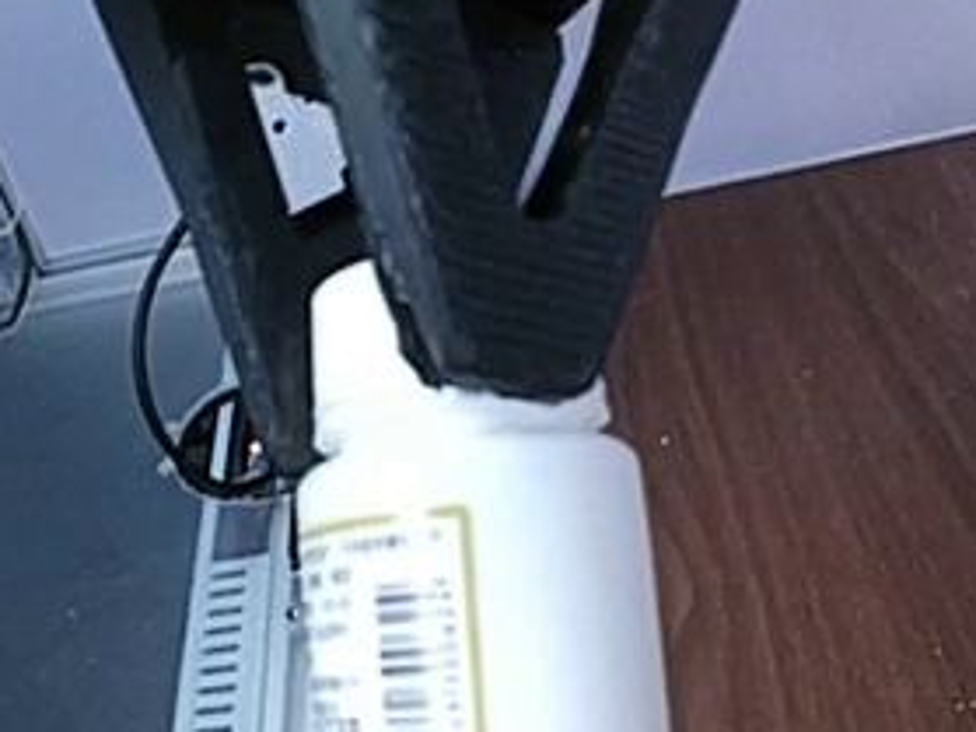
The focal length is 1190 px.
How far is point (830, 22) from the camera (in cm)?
71.4
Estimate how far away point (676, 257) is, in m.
0.668
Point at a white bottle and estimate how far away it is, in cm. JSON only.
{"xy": [470, 527], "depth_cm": 9.4}
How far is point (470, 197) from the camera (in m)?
0.101
